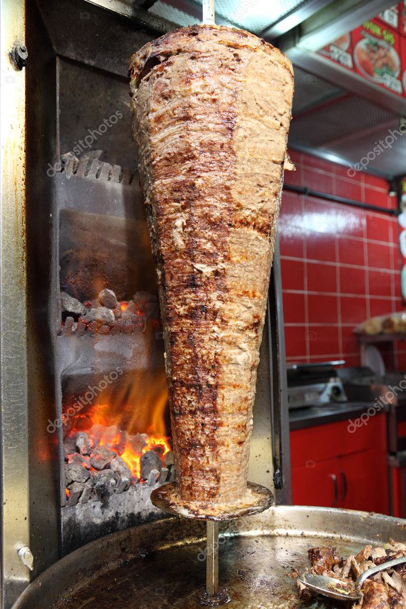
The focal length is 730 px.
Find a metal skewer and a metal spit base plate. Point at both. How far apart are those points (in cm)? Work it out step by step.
Metal skewer: pixel (212, 558), depth ≈ 133.4 cm
Metal spit base plate: pixel (227, 511), depth ≈ 128.0 cm
Difference across the image ≈ 10.5 cm
Depth difference = 133.4 − 128.0 = 5.4 cm
Straight-line distance = √(difference across the image² + depth difference²) = √(10.5² + 5.4²) = 11.8 cm
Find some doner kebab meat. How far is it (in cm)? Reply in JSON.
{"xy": [213, 237], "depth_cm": 129.3}
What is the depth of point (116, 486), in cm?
159.7
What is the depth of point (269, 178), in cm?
133.7
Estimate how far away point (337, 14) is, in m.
1.731
